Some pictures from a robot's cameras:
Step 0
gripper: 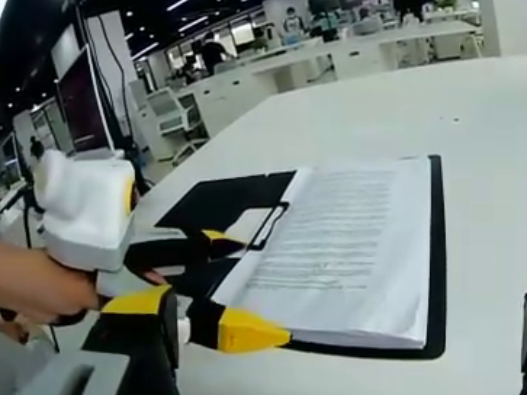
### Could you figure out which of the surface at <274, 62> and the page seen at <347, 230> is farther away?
The surface at <274, 62>

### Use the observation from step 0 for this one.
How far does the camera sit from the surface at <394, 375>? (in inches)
Approximately 7.3 in

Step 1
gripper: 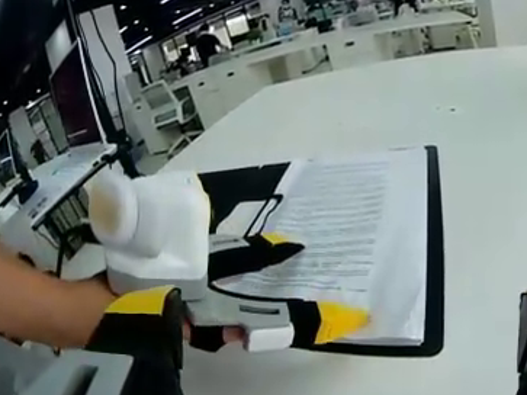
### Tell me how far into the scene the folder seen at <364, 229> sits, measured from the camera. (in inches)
Approximately 11.8 in

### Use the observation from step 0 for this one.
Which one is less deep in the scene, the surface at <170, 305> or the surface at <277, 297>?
The surface at <170, 305>

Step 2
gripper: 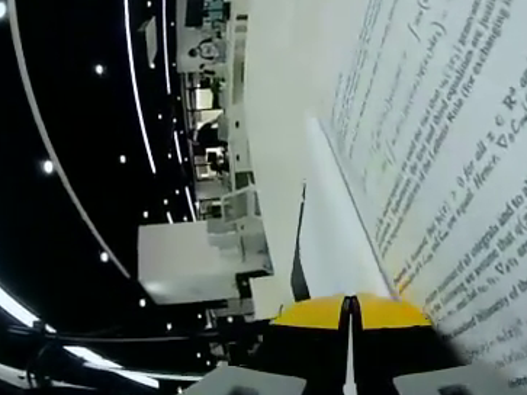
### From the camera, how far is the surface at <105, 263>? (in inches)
Approximately 155.3 in

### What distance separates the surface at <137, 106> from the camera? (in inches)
Approximately 191.0 in

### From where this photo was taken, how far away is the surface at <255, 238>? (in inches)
Approximately 156.7 in

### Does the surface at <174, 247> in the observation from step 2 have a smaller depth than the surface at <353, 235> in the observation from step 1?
Nope

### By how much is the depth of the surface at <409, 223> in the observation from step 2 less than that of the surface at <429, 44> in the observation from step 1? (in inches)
146.8 in

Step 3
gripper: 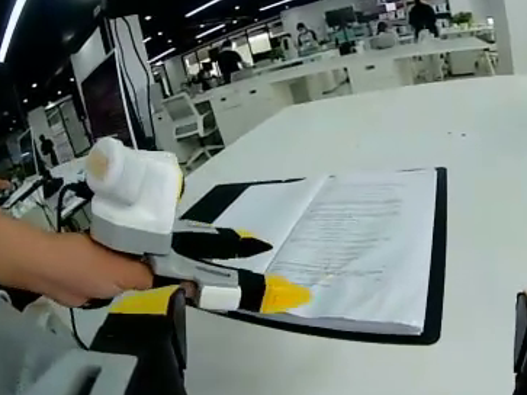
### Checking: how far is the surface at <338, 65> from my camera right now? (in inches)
Approximately 95.3 in

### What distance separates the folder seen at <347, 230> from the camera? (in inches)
Approximately 14.5 in

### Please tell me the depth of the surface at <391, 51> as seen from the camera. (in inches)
Approximately 99.1 in

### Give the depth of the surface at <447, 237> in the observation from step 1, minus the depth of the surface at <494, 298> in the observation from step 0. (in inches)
2.6 in

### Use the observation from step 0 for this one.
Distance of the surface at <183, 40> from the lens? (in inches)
Approximately 212.3 in

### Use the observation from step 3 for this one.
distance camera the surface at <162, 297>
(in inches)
Approximately 5.5 in

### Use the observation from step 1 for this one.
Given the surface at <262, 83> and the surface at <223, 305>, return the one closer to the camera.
The surface at <223, 305>

